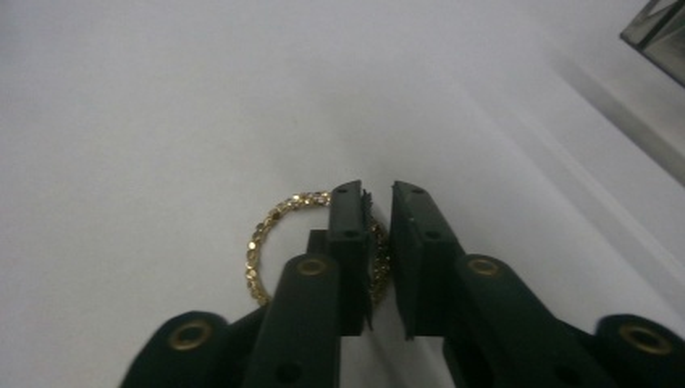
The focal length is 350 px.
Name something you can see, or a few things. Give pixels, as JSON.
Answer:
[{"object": "gold bracelet", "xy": [272, 243]}]

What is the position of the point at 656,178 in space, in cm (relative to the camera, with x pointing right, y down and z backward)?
(11.4, -0.6, -12.6)

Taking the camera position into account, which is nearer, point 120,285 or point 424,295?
point 424,295

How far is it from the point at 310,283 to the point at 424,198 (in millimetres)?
40

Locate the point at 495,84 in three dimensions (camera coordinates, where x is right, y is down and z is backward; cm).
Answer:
(6.3, -4.5, -14.3)

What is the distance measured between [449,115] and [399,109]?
20 millimetres

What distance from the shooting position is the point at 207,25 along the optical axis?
154 millimetres

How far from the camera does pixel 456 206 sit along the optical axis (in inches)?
4.70

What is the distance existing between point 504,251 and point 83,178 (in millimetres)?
144

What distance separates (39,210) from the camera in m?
0.115

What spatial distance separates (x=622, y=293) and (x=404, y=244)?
7.8cm

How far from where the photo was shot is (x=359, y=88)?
0.462ft

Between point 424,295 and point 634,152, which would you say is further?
point 634,152

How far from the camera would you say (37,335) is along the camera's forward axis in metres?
0.099

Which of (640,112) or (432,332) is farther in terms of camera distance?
(640,112)

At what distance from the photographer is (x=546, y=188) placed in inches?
4.85

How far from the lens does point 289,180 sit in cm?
12.2

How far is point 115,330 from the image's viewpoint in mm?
100
